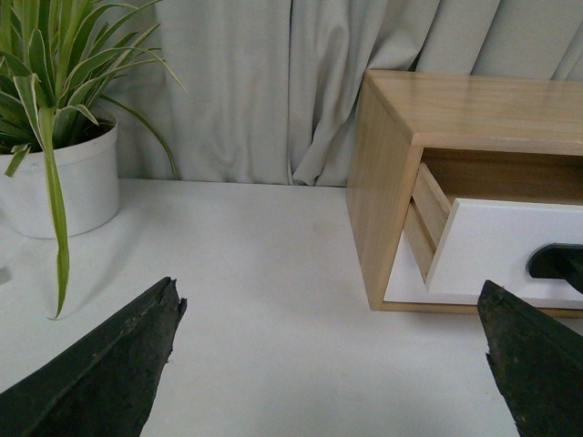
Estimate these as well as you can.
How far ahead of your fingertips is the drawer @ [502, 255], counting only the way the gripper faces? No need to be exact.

Around 12 cm.

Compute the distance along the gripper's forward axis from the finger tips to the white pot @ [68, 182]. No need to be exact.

Around 33 cm.

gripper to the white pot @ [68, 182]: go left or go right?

Left.

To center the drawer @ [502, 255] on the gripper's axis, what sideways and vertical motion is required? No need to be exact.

Right by 13 cm / down by 7 cm.

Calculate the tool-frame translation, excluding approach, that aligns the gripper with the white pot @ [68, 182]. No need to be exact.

Left by 28 cm / down by 11 cm.

